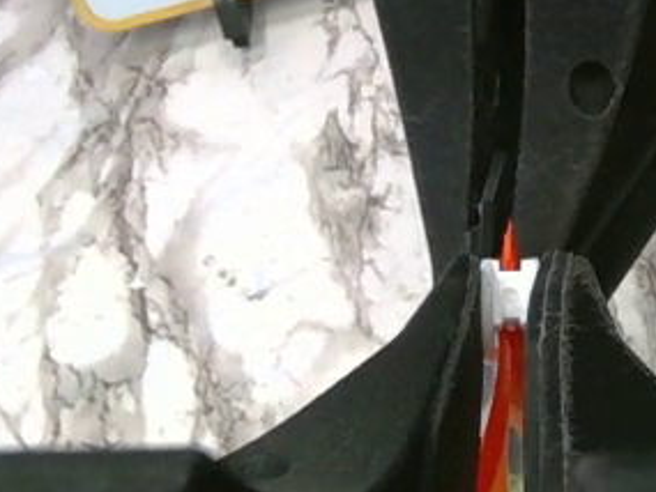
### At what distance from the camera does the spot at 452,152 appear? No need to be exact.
0.17 metres

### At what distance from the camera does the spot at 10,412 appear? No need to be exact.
0.51 metres

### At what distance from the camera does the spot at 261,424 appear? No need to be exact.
0.47 metres

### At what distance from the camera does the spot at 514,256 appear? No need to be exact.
0.17 metres

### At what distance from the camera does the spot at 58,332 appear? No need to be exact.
0.53 metres

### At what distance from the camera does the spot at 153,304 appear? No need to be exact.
0.52 metres

